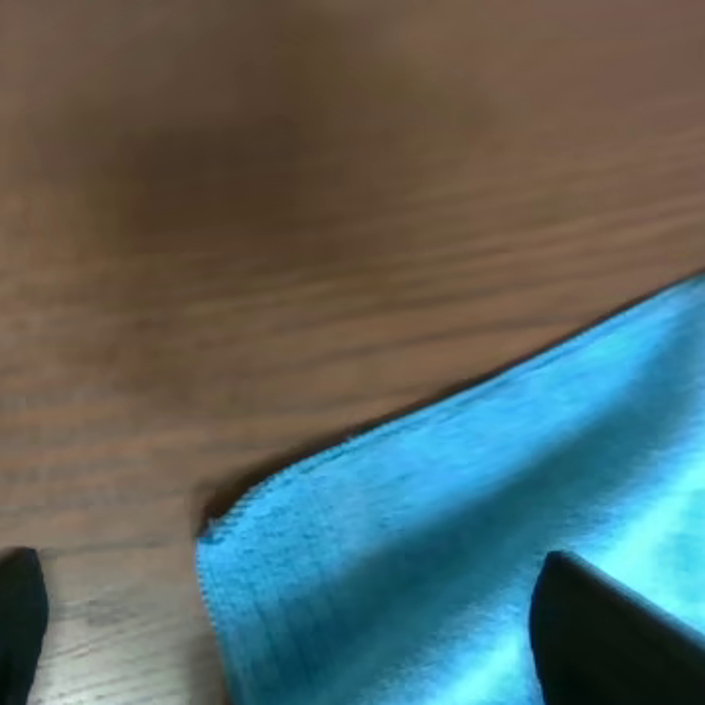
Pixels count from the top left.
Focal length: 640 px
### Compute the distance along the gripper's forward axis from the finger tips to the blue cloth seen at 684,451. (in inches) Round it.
around 5 inches

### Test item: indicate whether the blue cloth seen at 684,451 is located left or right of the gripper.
right

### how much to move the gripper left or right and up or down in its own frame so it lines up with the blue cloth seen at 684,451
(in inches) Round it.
right by 6 inches and down by 2 inches

